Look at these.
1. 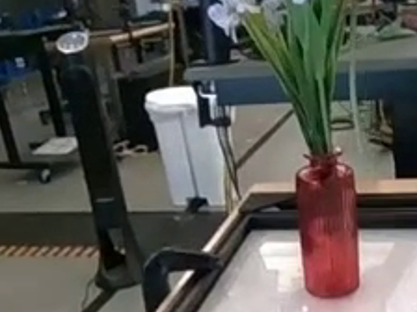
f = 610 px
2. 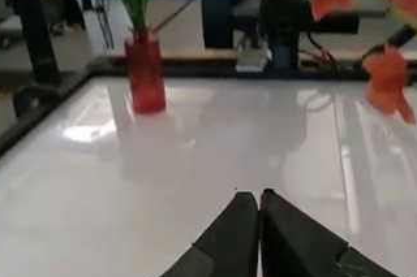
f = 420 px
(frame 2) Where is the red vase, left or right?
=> left
